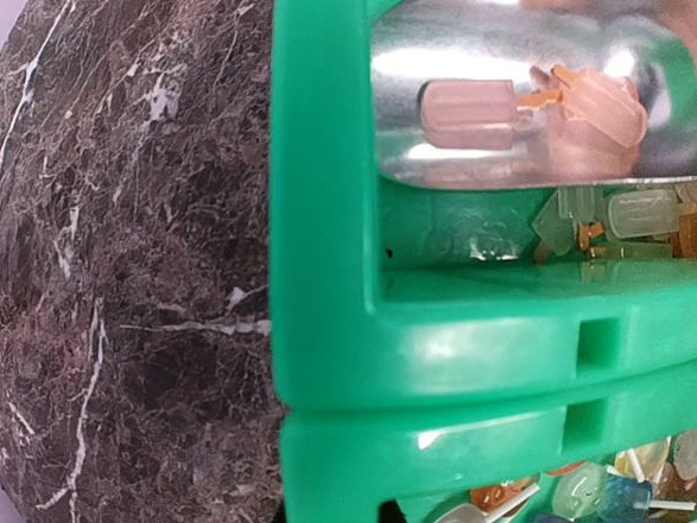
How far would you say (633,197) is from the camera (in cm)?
10.9

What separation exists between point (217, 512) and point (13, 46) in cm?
39.5

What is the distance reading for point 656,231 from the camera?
0.107 metres

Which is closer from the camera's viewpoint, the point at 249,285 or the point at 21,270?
the point at 249,285

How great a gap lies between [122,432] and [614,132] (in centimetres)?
26.6

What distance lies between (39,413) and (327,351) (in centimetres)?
30.7

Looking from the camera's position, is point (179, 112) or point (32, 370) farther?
point (32, 370)

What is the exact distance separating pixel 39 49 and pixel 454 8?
0.311 m

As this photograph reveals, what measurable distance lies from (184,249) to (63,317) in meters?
0.111

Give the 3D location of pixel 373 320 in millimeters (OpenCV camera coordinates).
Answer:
(2, 6, 38)

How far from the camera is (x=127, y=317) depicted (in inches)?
7.67

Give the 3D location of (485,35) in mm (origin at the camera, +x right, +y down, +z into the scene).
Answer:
(38, -61, 95)

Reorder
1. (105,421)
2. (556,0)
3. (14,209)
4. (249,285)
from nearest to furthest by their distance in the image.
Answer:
(556,0) → (249,285) → (105,421) → (14,209)

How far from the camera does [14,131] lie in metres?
0.227

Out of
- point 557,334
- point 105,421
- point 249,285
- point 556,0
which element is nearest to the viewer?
point 557,334

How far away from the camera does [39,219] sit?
0.708 feet

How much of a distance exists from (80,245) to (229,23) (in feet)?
0.497

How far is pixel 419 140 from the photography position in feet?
0.330

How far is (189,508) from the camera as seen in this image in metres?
0.189

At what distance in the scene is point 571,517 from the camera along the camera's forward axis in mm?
114

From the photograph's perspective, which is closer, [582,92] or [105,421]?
[582,92]

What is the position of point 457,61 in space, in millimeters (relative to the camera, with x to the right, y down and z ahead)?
(30, -54, 99)

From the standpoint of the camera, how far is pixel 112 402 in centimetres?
20.0
